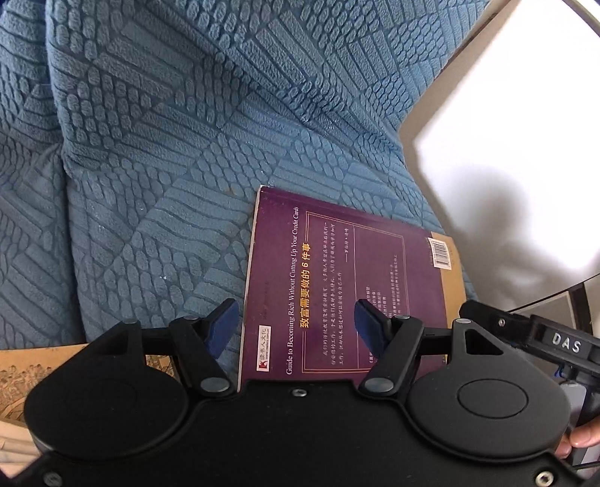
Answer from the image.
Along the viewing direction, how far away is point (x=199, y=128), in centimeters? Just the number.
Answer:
20.0
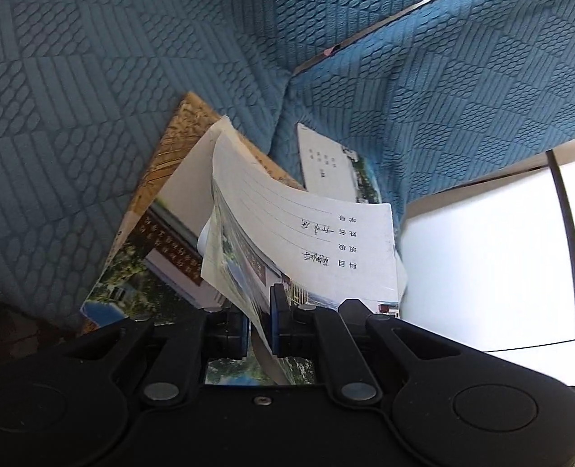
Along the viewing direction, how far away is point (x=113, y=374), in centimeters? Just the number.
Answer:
6.1
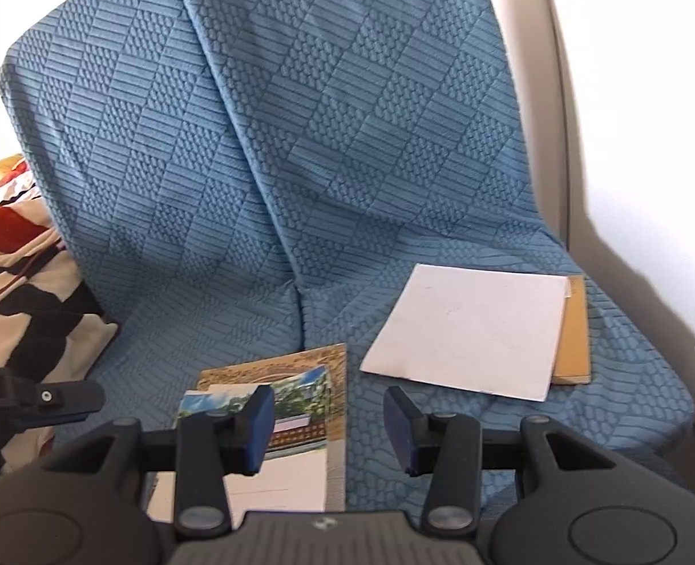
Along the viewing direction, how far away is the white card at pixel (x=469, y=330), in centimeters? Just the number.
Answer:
42.5
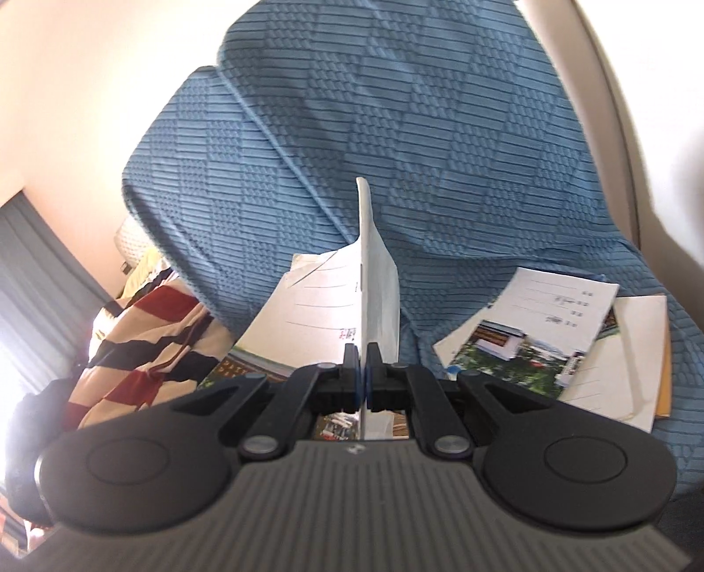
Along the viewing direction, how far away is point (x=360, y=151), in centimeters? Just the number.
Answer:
37.2
